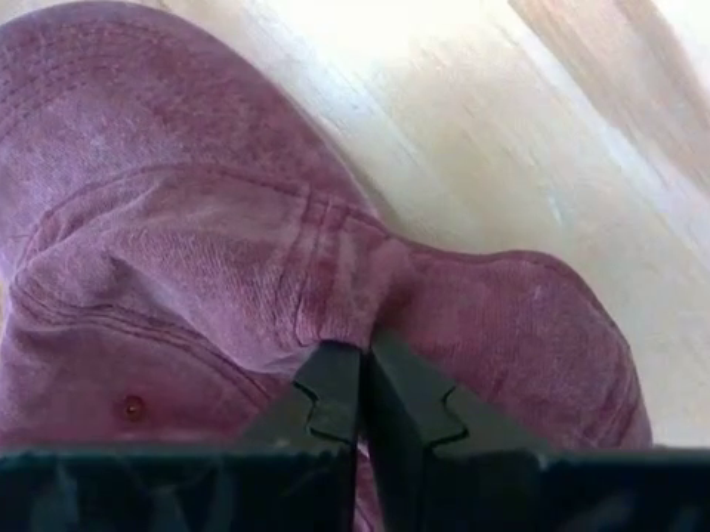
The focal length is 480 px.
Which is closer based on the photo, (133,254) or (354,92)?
(133,254)

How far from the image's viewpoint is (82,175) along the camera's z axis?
5.69 inches

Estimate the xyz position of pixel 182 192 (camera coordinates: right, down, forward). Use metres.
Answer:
(-0.051, -0.022, 0.138)

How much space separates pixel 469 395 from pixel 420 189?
4.84 inches

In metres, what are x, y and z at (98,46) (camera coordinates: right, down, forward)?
(-0.086, -0.073, 0.153)

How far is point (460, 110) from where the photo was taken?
0.18 metres

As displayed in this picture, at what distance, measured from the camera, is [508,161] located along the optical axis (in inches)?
7.00

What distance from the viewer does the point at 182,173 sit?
14.2cm

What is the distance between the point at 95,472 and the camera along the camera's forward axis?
3.3 centimetres

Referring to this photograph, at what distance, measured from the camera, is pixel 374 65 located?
0.591 ft

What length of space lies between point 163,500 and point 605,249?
0.583ft

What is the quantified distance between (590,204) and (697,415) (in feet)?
0.28

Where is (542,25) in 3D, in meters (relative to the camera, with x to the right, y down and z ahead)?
(0.063, -0.082, 0.168)

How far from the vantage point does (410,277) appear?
135 mm

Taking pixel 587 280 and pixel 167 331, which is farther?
pixel 587 280

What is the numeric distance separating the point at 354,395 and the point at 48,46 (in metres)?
0.16

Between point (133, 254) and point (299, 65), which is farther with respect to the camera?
point (299, 65)

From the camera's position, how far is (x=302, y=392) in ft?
0.23

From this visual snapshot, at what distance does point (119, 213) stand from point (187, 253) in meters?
0.03

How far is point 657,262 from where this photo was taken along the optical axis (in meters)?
0.17

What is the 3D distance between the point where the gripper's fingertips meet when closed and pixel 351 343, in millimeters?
17

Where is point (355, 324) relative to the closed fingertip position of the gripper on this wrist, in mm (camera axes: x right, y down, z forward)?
(-1, -6, 3)

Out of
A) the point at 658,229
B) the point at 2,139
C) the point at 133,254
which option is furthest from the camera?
the point at 658,229

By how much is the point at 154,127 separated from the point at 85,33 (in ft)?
0.14

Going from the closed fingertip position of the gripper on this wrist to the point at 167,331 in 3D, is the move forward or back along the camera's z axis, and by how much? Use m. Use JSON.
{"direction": "forward", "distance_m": 0.026}

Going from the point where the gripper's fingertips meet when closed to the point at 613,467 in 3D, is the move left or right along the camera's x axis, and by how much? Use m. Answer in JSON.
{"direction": "right", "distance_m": 0.017}

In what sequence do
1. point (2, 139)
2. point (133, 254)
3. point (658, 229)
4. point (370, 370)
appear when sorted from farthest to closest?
point (658, 229)
point (2, 139)
point (133, 254)
point (370, 370)
